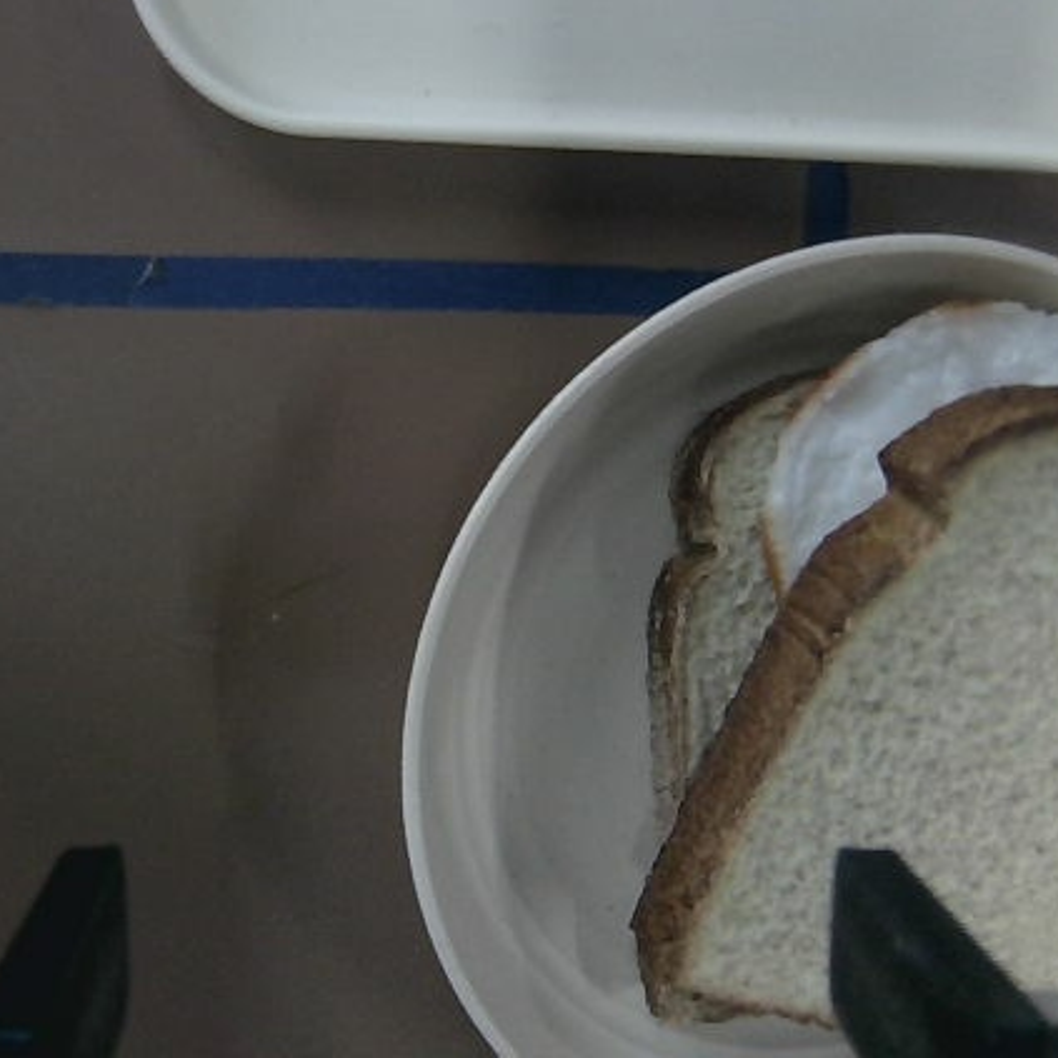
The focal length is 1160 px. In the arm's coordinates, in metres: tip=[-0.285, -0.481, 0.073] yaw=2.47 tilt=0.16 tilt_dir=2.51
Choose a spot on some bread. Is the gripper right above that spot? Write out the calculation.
Bread: pixel (714, 596)
Where the gripper would land: (404, 749)
Gap right in the image: about 0.064 m
Gap up in the image: about 0.023 m
Image right, in the arm's axes = (cos(yaw), sin(yaw)) = (cos(2.47), sin(2.47)) = (-0.783, 0.622)
Image up, in the arm's axes = (-sin(yaw), cos(yaw)) = (-0.622, -0.783)
Move = gap right * image right + gap up * image up = 0.064 * (-0.783, 0.622) + 0.023 * (-0.622, -0.783) = (-0.064, 0.022) m
Goal = tip + move = (-0.285, -0.481) + (-0.064, 0.022) = (-0.349, -0.459) m
Length of the move = sqrt((-0.064)^2 + 0.022^2) = 0.068 m
Lined up (within 0.02 m)? 0.068 >= 0.02, so no
